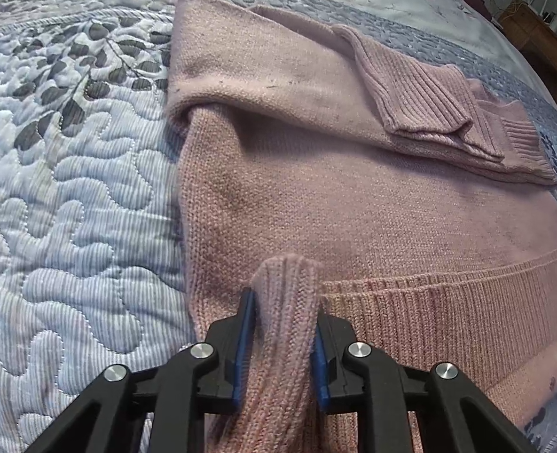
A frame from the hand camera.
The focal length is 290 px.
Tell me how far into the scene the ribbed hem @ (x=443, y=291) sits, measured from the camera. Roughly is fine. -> 6 in
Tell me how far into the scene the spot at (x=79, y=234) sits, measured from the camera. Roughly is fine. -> 4 in
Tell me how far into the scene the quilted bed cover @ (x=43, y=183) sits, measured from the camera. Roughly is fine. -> 4 in
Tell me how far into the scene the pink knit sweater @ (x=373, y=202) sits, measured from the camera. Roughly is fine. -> 7 in
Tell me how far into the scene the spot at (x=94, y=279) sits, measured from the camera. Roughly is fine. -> 4 in
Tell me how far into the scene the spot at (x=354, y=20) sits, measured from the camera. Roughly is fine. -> 13 in
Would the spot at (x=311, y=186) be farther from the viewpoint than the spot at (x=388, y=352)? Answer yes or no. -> yes
